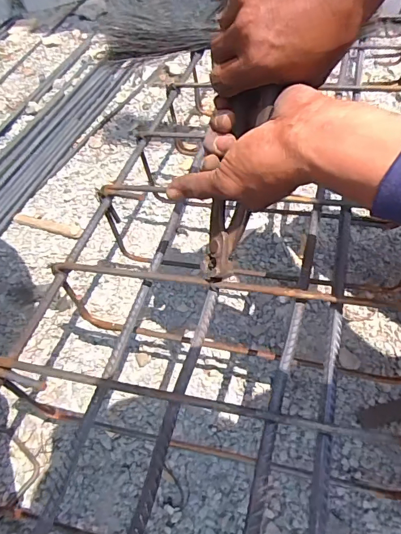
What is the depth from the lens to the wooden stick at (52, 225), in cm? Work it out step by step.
Edges: (13, 220), (82, 234)
Physical size parallel to the image plane ≈ 11.9 cm
Size in pixels = √((82 − 13)² + (234 − 220)²) = 70 px
Focal length ≈ 410 px
Depth = focal length × physical size / size in pixels = 410 × 11.9 / 70 = 69.7 cm
